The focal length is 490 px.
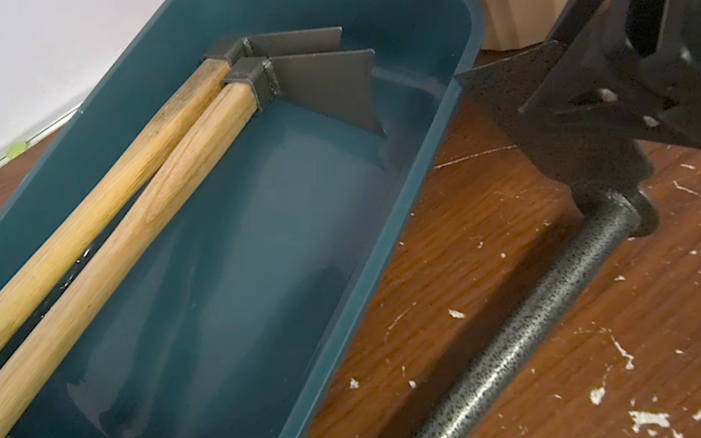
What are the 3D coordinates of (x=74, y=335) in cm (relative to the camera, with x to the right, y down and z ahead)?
(-15.6, 6.2, 25.8)

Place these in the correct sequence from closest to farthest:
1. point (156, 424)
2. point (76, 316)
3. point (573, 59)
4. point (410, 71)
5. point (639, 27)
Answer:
point (639, 27)
point (573, 59)
point (76, 316)
point (156, 424)
point (410, 71)

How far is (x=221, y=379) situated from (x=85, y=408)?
0.303 feet

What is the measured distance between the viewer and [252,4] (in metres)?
0.41

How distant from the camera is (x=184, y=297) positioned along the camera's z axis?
1.068 ft

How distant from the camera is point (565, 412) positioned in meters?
0.27

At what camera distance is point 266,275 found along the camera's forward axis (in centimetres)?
32.6

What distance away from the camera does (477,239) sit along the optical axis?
0.32 m

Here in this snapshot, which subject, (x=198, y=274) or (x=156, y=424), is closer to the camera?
(x=156, y=424)

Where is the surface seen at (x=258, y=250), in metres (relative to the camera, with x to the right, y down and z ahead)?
(-0.066, 0.021, 0.336)

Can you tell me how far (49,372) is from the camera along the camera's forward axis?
246 mm

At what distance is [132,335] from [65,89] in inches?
11.06

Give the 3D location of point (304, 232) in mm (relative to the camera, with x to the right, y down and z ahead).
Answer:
(-34, 10, 337)

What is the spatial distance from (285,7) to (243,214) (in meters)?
0.17

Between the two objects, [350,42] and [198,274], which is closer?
[198,274]

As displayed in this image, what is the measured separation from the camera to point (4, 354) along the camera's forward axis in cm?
27.4

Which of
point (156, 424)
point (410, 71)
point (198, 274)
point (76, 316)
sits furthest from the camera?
point (410, 71)

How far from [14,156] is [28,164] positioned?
0.03m

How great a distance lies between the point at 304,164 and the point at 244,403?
0.16 metres

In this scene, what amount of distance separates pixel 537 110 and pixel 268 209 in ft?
0.61

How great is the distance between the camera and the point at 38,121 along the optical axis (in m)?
0.46

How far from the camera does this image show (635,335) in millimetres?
280

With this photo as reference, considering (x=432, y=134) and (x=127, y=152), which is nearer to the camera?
(x=432, y=134)
